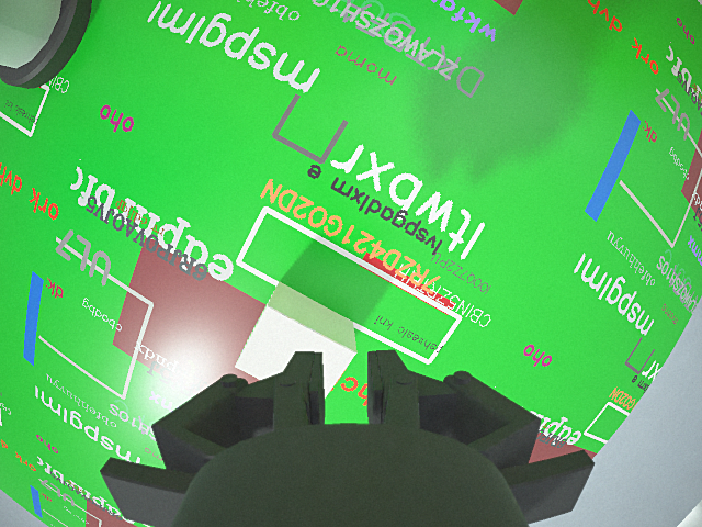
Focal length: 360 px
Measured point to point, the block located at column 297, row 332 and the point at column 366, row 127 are 11.2 centimeters apart.
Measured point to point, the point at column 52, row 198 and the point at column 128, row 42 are 11.5 centimeters apart.
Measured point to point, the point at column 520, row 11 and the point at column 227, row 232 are 22.6 centimeters apart.
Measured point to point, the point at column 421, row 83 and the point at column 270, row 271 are 13.6 centimeters apart.
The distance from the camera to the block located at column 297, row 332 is 16.7 centimeters.
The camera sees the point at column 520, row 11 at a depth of 16.6 centimeters.
